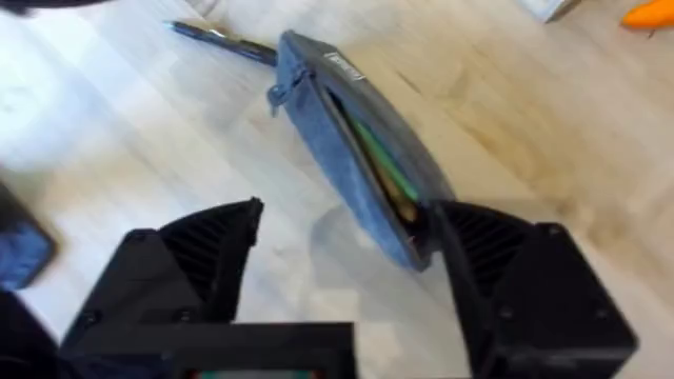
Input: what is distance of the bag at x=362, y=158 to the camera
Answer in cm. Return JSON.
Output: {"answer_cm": 29.6}
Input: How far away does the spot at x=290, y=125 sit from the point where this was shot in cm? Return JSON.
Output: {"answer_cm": 40.0}
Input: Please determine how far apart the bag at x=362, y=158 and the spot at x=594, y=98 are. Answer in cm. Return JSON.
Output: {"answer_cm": 23.7}
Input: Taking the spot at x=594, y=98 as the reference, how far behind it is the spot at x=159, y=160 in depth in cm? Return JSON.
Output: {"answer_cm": 5.8}
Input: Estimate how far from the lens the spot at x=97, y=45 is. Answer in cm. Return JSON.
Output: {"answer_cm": 43.8}
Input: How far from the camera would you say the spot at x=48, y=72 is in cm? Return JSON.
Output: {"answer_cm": 44.5}
